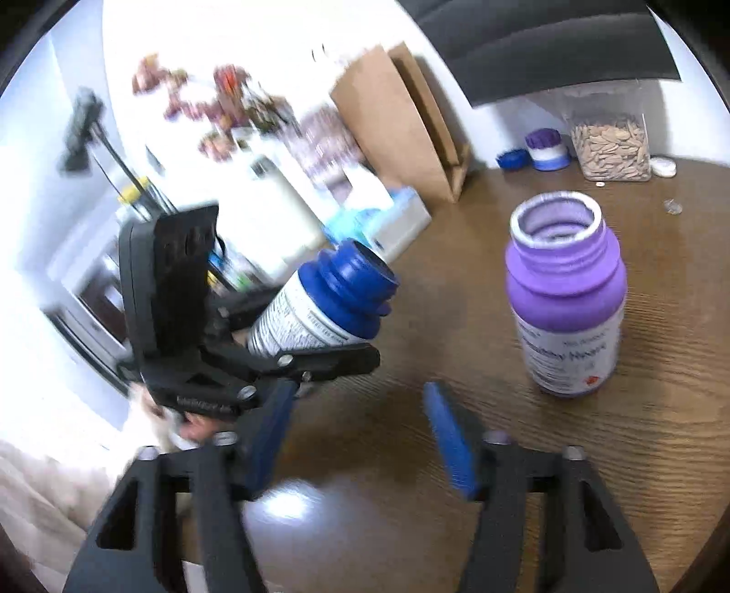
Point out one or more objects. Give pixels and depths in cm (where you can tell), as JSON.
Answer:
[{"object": "wooden table", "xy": [616, 479]}, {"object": "upright purple bottle", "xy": [566, 297], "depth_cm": 8.6}]

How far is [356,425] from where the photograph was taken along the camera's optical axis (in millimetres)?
207

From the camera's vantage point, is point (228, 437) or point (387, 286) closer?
point (228, 437)

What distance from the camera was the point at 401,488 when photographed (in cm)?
14.8

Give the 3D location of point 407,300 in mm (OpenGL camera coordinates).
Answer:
(47, 9, -281)

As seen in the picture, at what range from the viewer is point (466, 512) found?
0.115 meters

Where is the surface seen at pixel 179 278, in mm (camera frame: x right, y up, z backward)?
(-107, 19, -141)

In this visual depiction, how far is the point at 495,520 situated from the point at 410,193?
0.365 meters

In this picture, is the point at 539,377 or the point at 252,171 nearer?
the point at 539,377

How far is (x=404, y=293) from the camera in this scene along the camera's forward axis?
0.292 metres

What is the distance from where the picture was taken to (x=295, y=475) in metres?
0.200

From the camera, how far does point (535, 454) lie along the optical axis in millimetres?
68

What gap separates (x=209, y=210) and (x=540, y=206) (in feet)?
0.641

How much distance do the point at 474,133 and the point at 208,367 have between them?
0.470 meters

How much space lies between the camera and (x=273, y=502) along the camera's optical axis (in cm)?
18.9

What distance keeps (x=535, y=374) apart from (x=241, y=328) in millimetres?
202

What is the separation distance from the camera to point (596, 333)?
8.4cm

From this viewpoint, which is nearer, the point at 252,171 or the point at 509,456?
the point at 509,456
